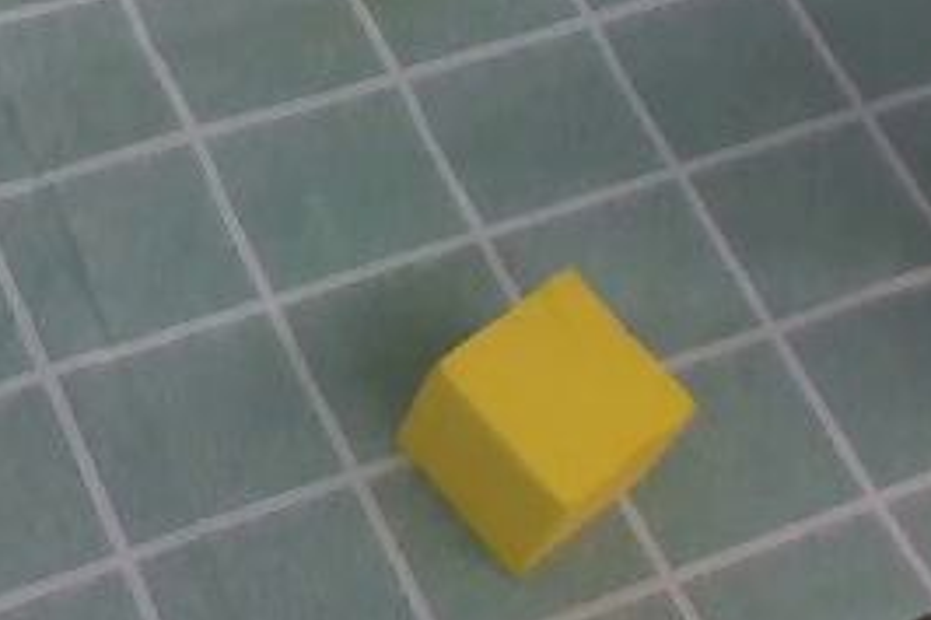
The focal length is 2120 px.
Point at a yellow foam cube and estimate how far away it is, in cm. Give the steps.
Location: (537, 425)
Opposite edges: (451, 501), (631, 339)
Span in pixels = √((631 − 451)² + (501 − 339)²) = 242 px
Actual span ≈ 4.7 cm
Depth = focal length × actual span ÷ span in pixels = 2120 × 4.7 ÷ 242 = 41.2 cm
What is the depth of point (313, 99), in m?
0.463
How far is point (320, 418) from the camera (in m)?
0.423
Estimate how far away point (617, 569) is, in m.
0.415
